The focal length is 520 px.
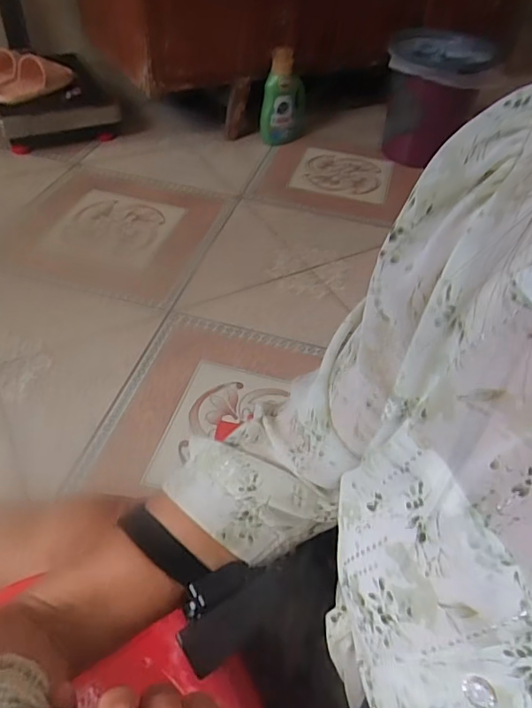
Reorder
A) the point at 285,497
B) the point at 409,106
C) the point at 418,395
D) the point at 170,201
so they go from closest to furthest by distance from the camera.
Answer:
the point at 418,395 → the point at 285,497 → the point at 170,201 → the point at 409,106

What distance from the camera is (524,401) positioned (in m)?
0.206

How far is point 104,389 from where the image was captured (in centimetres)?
81.4

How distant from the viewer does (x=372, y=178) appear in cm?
133.2

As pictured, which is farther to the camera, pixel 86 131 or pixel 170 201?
pixel 86 131

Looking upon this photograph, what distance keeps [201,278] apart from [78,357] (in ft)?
0.908

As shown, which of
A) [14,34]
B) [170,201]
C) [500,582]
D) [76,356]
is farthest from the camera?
[14,34]

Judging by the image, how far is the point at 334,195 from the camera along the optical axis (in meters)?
1.283

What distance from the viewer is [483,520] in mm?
216

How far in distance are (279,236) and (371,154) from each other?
54.0 centimetres

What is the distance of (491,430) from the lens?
215mm

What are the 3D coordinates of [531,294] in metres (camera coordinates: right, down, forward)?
(0.101, -0.023, 0.196)

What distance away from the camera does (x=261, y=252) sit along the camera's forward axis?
1074 millimetres

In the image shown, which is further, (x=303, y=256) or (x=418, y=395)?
(x=303, y=256)

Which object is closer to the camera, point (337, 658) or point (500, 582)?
point (500, 582)

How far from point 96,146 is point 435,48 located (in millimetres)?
937

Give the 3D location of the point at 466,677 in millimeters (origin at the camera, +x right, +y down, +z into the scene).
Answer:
(87, 141, 224)

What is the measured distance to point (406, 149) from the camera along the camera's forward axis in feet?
4.581

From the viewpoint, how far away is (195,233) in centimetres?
111.5

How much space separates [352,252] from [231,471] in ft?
2.718

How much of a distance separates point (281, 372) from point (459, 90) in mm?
911

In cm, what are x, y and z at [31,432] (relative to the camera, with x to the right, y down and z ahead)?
(-33.6, 11.2, 73.9)

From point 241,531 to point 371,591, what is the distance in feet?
0.341
